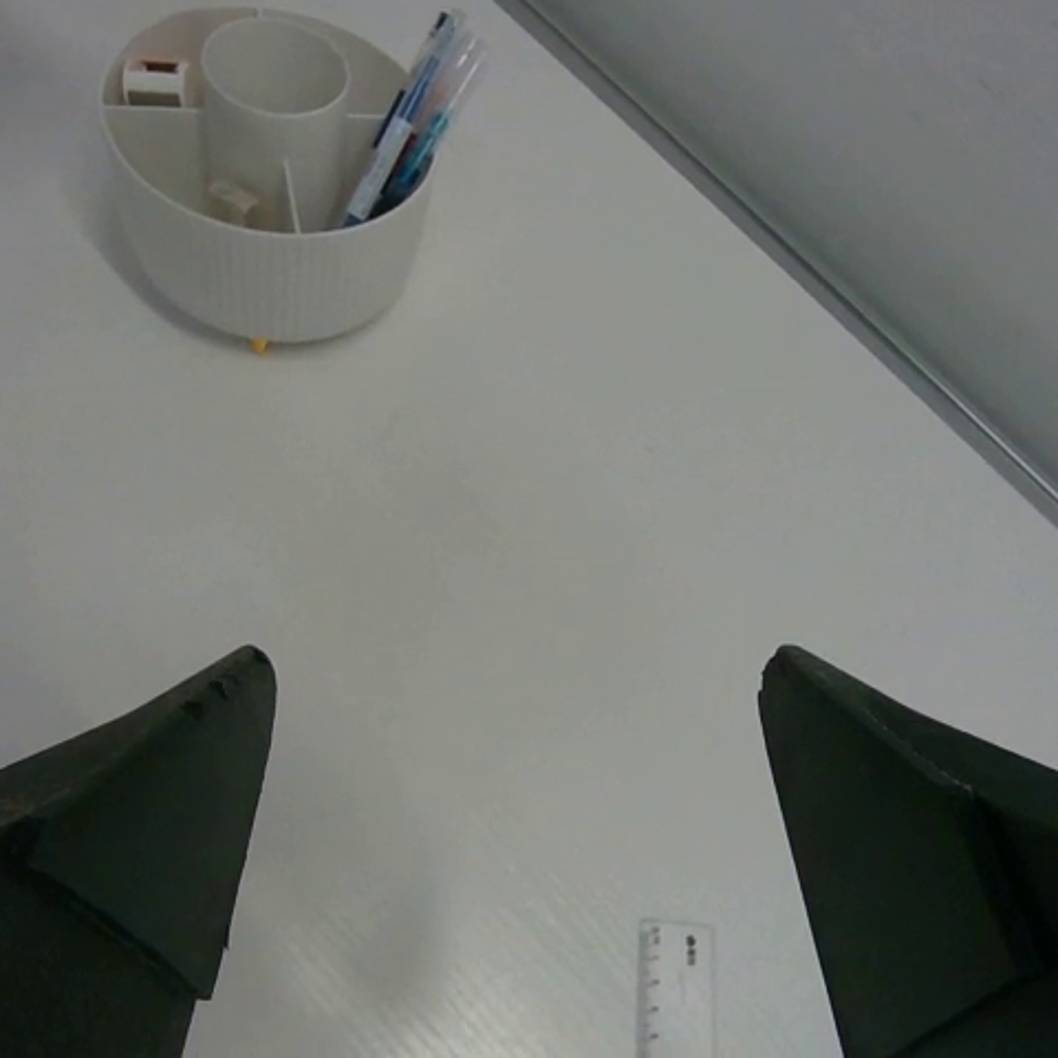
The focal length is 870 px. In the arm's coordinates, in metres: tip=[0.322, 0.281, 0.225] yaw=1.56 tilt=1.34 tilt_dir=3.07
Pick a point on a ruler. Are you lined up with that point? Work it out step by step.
Ruler: at (677, 948)
Spot straight below the gripper: (380, 860)
Offset right in the image ~ 0.127 m
Offset up in the image ~ -0.032 m
Image right, in the arm's axes = (cos(yaw), sin(yaw)) = (cos(1.56), sin(1.56)) = (0.011, 1.000)
Image up, in the arm's axes = (-sin(yaw), cos(yaw)) = (-1.000, 0.011)
Move = offset right * image right + offset up * image up = 0.127 * (0.011, 1.000) + (-0.032) * (-1.000, 0.011) = (0.033, 0.127) m
Target = tip + move = (0.322, 0.281) + (0.033, 0.127) = (0.355, 0.408) m
Distance to move = sqrt(0.033**2 + 0.127**2) = 0.131 m
Lined up (within 0.02 m)? 0.131 >= 0.02, so no
